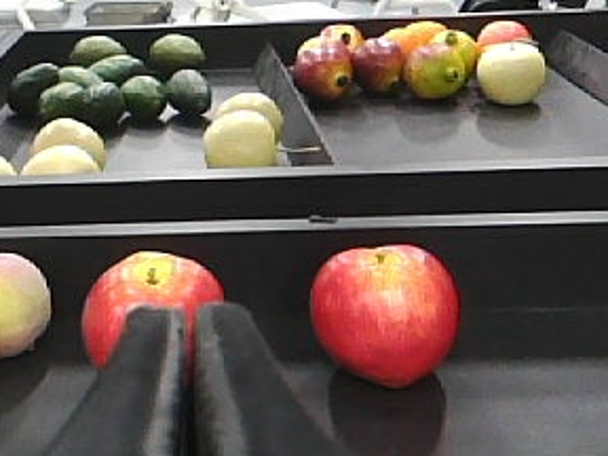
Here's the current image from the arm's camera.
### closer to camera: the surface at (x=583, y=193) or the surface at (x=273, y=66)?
The surface at (x=583, y=193).

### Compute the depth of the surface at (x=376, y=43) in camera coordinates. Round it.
About 142 cm.

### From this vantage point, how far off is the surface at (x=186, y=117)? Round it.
About 133 cm.

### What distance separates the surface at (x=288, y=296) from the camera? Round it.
About 82 cm.

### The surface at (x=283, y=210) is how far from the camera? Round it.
About 92 cm.

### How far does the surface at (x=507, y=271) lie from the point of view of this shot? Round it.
About 83 cm.

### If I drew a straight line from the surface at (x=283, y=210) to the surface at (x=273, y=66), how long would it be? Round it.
About 54 cm.

